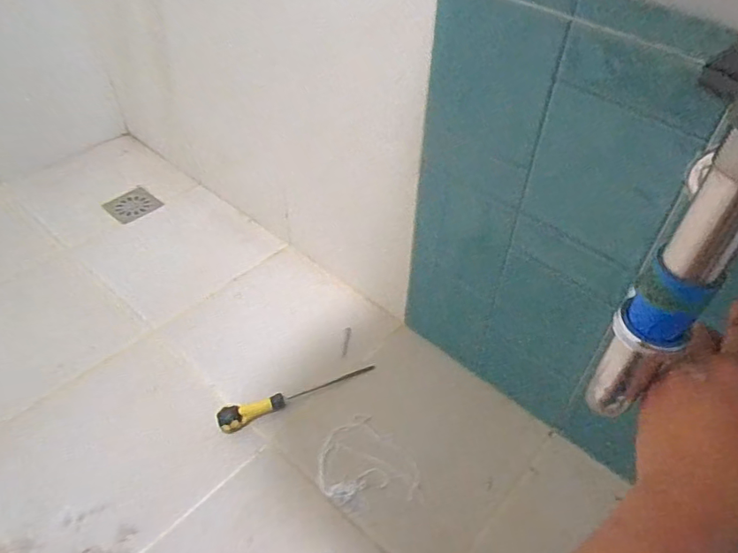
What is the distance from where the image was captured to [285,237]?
111.1 cm

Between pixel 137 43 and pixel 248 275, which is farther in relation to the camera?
pixel 137 43

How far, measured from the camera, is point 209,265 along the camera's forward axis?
1.086m

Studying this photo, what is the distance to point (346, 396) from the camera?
2.763 feet

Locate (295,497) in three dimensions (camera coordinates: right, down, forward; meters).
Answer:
(-0.098, 0.299, 0.726)

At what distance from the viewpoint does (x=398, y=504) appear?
72.7 centimetres

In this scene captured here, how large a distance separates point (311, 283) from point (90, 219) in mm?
527

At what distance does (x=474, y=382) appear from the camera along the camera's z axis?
858 mm

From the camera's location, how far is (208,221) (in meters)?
1.164

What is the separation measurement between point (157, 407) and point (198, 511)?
23.9cm

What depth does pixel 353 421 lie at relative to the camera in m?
0.814

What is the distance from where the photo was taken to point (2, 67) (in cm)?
121.7

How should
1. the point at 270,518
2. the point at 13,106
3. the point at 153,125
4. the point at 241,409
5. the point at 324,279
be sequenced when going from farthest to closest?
the point at 153,125
the point at 13,106
the point at 324,279
the point at 241,409
the point at 270,518

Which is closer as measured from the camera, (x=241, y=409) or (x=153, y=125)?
(x=241, y=409)

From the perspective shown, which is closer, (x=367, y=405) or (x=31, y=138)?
(x=367, y=405)

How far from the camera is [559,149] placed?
784 mm

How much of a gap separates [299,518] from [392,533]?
0.125 metres

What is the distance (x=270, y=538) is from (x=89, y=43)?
1.181m

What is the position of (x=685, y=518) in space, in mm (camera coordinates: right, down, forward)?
(169, 129, 272)

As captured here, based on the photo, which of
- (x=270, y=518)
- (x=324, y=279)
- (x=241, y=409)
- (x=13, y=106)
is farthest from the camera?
(x=13, y=106)

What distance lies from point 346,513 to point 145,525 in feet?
1.020

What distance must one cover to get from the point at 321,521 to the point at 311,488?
0.152 feet

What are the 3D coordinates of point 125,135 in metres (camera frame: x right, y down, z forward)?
(-0.614, -0.358, 1.392)
